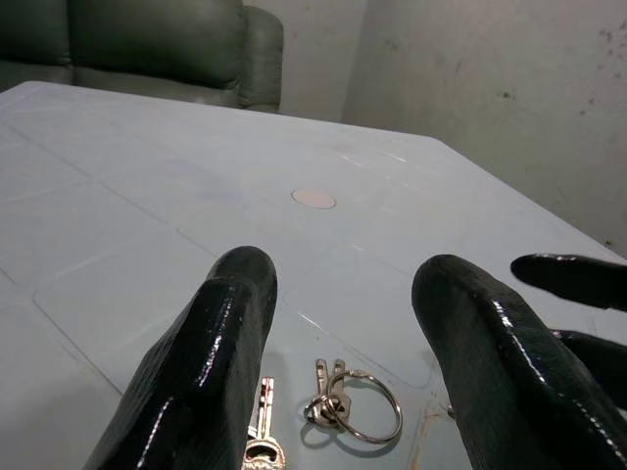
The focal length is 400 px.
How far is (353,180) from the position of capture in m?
0.53

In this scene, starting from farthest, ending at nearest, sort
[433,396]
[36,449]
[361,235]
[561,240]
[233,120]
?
[233,120] > [561,240] > [361,235] > [433,396] > [36,449]

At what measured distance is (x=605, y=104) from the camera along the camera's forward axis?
30.88 inches

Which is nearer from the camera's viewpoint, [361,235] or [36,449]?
[36,449]

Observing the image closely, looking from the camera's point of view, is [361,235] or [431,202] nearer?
[361,235]

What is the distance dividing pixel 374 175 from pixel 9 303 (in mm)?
445

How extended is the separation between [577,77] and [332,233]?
29.82 inches

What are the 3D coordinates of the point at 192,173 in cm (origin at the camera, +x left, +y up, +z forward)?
(14.0, 6.5, 43.5)

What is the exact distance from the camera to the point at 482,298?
0.07 metres

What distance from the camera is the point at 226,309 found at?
6.8 centimetres

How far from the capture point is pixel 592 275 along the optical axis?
20.0 centimetres

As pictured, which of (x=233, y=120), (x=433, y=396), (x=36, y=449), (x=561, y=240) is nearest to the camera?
(x=36, y=449)

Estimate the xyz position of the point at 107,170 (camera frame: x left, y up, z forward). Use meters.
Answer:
(0.215, 0.063, 0.399)

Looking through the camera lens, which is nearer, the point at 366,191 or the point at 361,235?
the point at 361,235

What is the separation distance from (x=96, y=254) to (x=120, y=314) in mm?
69

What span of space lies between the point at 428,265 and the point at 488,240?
0.38 metres

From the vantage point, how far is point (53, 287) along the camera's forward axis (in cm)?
23.6

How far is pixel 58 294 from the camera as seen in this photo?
23.2 cm

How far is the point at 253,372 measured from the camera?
79 mm

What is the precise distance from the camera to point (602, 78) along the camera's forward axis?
0.79m

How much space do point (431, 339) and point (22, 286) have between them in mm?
244

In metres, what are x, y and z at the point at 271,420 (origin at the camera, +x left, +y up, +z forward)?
(0.023, -0.089, 0.187)

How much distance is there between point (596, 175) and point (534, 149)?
0.453ft
